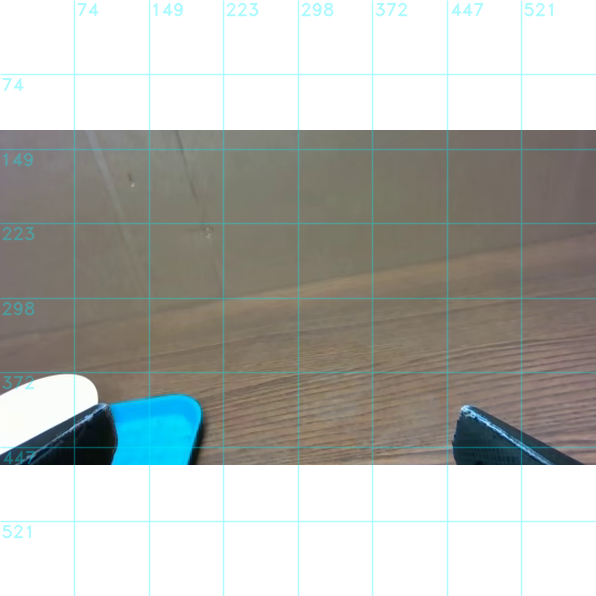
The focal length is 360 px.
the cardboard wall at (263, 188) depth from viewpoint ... 55.9 cm
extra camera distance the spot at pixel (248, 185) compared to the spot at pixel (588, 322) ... 16.6 cm
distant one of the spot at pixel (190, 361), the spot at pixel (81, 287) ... The spot at pixel (81, 287)
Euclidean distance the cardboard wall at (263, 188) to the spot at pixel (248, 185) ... 2.5 cm
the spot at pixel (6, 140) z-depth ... 52.6 cm
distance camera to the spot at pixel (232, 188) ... 56.0 cm
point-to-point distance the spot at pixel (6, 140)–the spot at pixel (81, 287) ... 26.1 cm
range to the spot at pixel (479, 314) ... 44.2 cm
